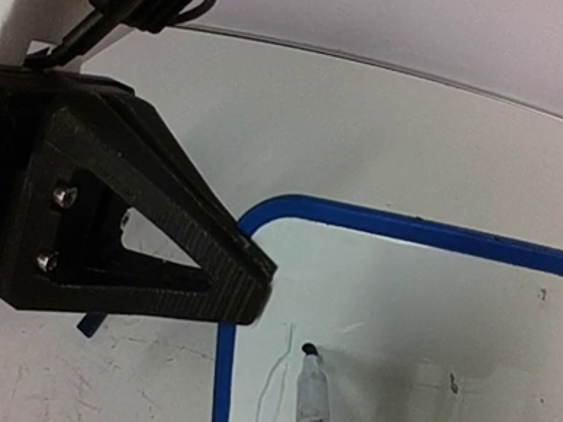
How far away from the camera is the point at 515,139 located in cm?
46.8

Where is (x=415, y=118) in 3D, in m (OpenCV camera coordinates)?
(0.138, -0.097, 0.500)

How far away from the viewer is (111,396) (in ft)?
0.991

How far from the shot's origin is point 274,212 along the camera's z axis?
0.448 feet

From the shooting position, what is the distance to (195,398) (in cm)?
29.9

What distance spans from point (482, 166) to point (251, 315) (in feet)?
1.206

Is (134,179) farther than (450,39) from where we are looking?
No

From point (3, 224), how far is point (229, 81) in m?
0.473

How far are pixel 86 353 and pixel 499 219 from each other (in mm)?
341

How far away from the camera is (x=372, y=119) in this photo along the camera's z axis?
50.2cm

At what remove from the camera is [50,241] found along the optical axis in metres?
0.133

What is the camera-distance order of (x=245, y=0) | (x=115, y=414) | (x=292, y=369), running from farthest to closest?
1. (x=245, y=0)
2. (x=115, y=414)
3. (x=292, y=369)

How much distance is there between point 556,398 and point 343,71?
0.507 metres

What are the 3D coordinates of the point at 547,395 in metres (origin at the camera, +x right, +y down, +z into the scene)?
(0.077, 0.052, 0.123)

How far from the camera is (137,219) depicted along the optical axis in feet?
1.345

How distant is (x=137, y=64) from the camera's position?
0.635 meters

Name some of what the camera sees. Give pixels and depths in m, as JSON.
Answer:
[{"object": "whiteboard", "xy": [510, 380], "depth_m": 0.125}]

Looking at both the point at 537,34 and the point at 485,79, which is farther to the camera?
the point at 485,79
